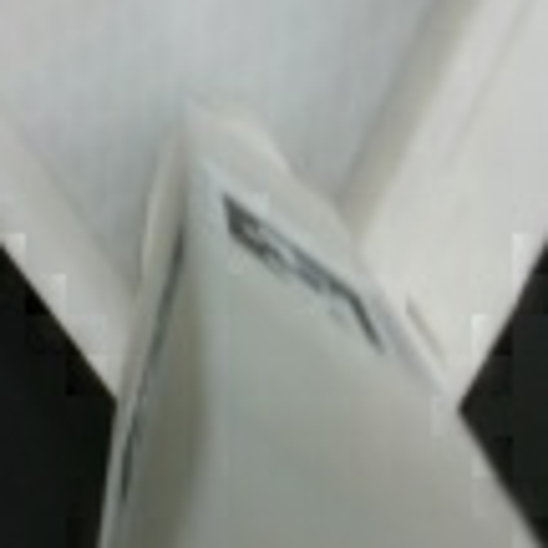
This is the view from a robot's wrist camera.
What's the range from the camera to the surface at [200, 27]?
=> 7.1 in
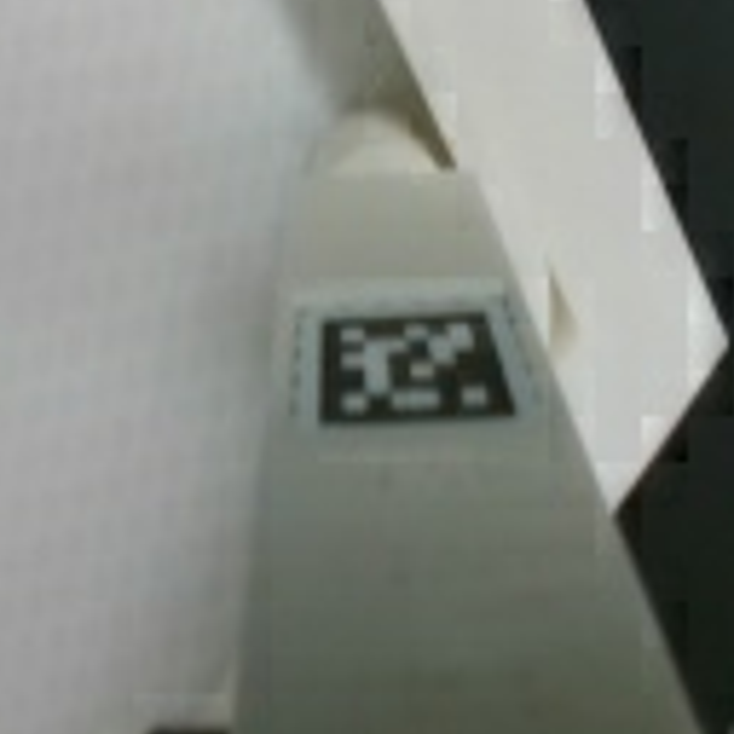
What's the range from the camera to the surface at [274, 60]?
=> 7.1 in
